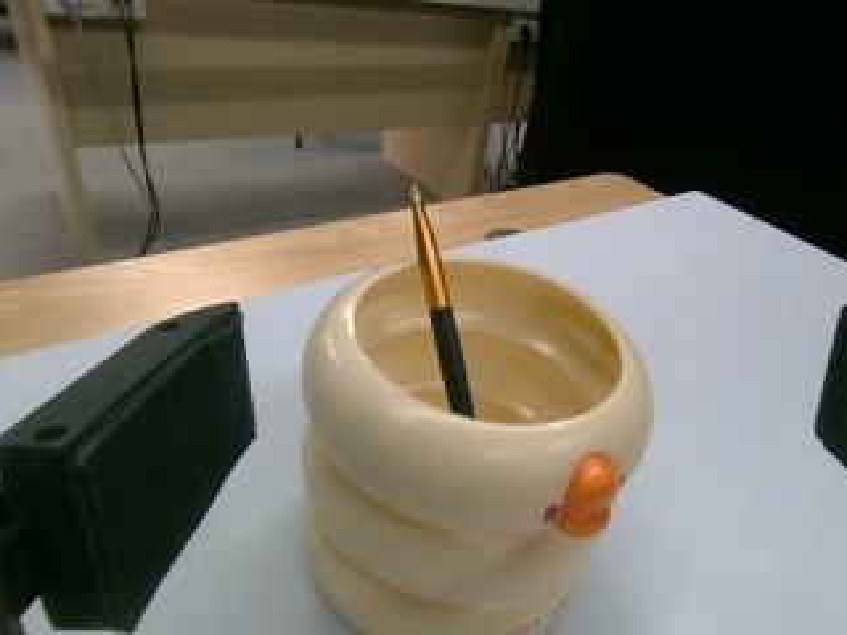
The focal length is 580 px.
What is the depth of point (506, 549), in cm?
15.0
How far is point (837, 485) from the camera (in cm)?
27.8
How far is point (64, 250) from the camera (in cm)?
149.5
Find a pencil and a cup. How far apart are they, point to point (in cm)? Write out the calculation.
Pencil: at (448, 345), depth ≈ 16.0 cm
Cup: at (459, 504), depth ≈ 13.5 cm
Offset across the image ≈ 3.6 cm
Depth offset = 16.0 - 13.5 = 2.5 cm
Total distance = √(offset across the image² + depth offset²) = √(3.6² + 2.5²) = 4.4 cm
